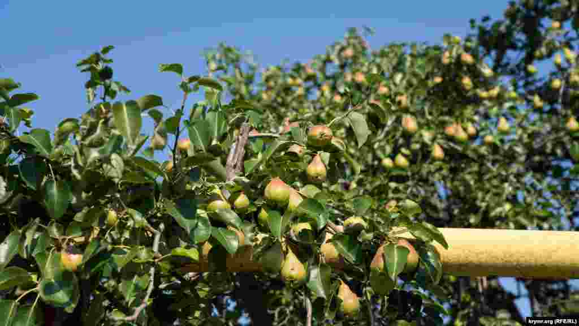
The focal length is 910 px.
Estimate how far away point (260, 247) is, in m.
1.684
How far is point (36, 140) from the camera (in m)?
1.562
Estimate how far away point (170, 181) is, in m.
1.638
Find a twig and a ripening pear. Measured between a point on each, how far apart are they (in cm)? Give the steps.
Twig: at (151, 277), depth ≈ 161.6 cm
Ripening pear: at (292, 269), depth ≈ 168.1 cm
Offset in the image plane ≈ 25.0 cm
Depth offset = 168.1 − 161.6 = 6.5 cm
Distance = √(offset in the image plane² + depth offset²) = √(25.0² + 6.5²) = 25.8 cm
